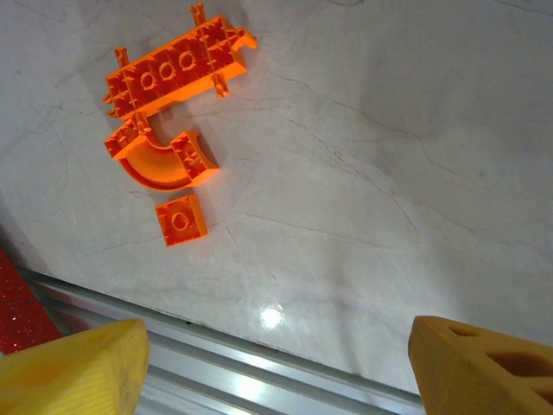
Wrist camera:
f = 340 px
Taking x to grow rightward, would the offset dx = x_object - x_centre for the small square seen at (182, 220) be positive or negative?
Negative.
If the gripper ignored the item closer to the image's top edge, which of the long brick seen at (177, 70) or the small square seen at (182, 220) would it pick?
The small square.
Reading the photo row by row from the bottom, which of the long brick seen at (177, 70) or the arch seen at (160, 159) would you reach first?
The arch.
